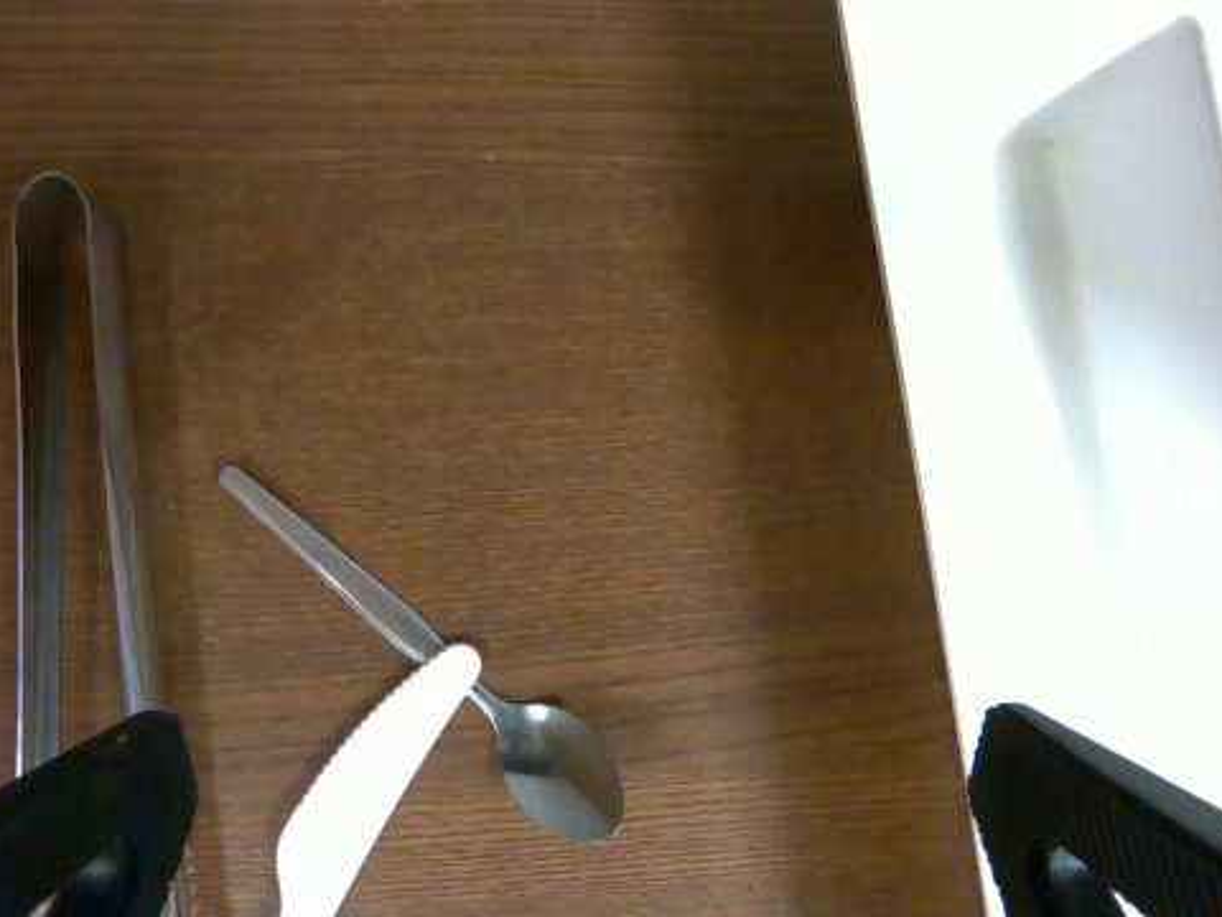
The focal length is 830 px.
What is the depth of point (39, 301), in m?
0.23
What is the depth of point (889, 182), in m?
0.19
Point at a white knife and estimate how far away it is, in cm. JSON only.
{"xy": [339, 818], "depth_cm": 21.7}
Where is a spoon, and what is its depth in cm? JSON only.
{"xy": [561, 767], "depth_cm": 21.3}
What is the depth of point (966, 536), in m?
0.24
